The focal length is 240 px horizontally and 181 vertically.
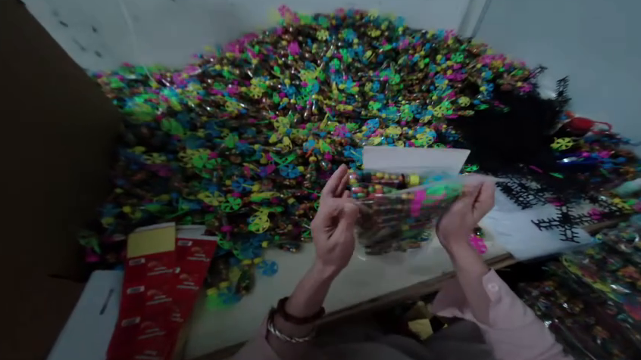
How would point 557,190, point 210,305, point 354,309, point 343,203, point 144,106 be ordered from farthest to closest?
1. point 144,106
2. point 557,190
3. point 210,305
4. point 354,309
5. point 343,203

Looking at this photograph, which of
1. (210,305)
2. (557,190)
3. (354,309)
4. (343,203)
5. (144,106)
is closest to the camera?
(343,203)

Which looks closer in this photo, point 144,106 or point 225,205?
point 225,205

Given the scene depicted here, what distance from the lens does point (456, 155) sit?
0.233m

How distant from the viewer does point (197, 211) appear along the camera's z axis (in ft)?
2.034

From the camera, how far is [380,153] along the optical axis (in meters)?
0.253

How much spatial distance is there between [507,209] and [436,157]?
0.508m

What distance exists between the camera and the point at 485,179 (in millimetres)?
250

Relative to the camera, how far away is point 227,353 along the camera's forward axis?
35.5 centimetres

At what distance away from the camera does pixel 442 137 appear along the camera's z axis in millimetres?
719

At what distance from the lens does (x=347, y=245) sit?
10.29 inches

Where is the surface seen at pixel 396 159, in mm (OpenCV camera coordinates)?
(85, -31, 257)

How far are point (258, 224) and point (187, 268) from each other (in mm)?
175

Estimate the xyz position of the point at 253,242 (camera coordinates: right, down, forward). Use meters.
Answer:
(-0.143, 0.183, 0.565)

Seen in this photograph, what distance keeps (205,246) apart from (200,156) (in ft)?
0.901

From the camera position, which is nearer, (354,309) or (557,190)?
(354,309)

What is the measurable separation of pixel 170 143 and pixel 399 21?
968 millimetres

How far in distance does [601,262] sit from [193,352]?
749 millimetres

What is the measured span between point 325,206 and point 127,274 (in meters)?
0.499

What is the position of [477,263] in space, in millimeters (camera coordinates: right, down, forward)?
(189, 135, 256)

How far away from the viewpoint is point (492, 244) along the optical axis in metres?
0.491

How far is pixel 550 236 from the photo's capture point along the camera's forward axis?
48.3 cm
